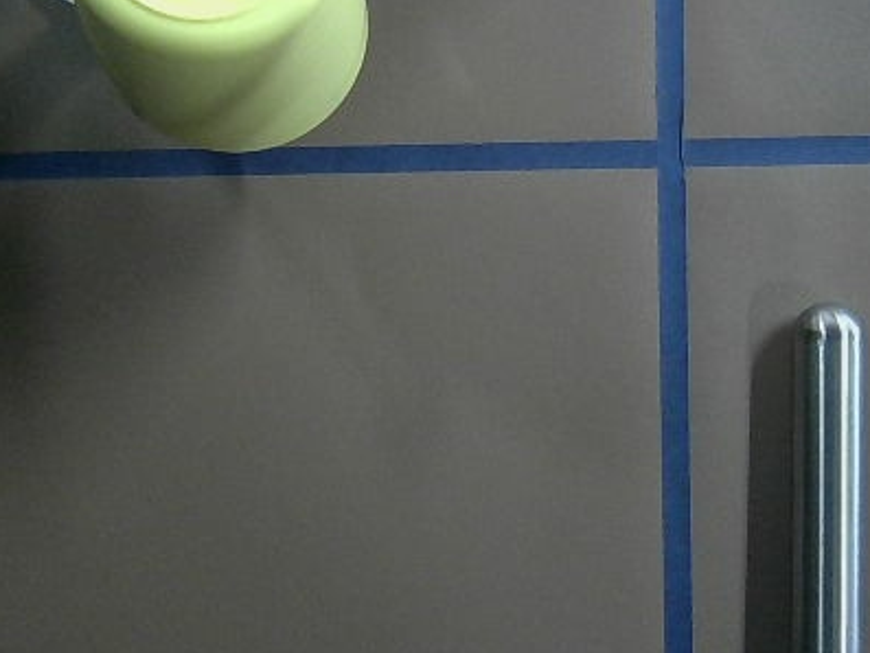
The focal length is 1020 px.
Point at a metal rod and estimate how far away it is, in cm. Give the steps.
Position in the image: (831, 336)
Endpoints: (798, 534), (862, 534)
Size in pixels = 862 - 798 = 64 px
Real size ≈ 2.1 cm
Distance = focal length × real size / size in pixels = 1020 × 2.1 / 64 = 33.5 cm
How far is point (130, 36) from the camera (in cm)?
20.8
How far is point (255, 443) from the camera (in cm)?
36.3
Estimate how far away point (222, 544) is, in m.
0.364
